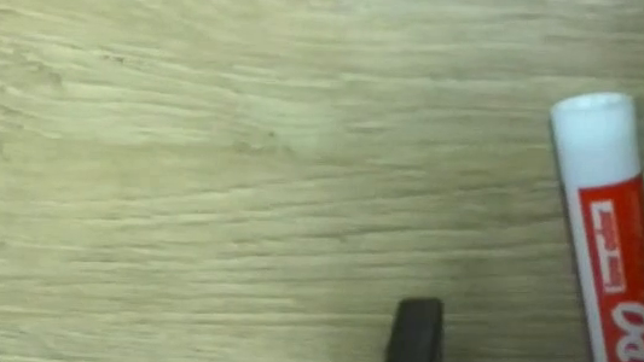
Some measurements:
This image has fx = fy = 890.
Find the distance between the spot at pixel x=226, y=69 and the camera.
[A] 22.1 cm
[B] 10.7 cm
A
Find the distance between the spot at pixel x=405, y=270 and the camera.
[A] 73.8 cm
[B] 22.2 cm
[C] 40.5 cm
B
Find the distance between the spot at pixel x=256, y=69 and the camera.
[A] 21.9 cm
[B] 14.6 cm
A
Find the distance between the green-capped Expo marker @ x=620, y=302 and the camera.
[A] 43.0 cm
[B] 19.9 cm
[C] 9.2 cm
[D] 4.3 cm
B
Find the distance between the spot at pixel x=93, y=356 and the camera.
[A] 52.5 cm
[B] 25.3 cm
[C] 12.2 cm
B
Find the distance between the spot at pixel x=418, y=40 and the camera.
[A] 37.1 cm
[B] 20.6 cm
B
